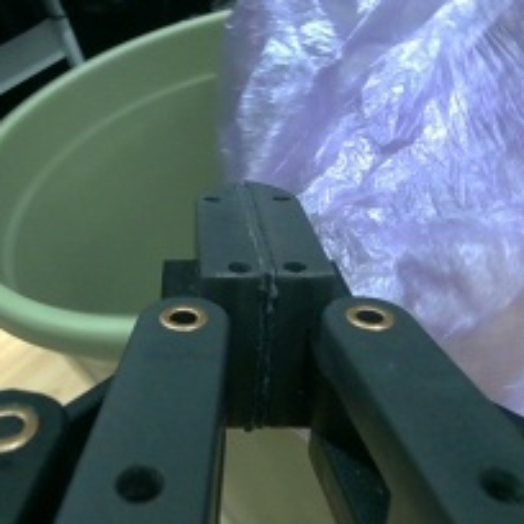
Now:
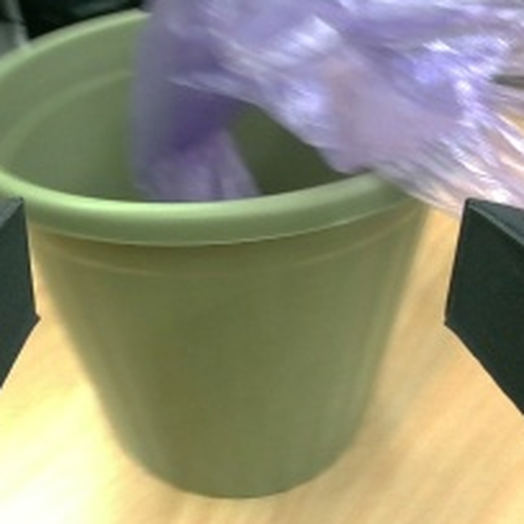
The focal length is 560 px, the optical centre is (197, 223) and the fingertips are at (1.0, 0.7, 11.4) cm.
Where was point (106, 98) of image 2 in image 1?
[129, 128]
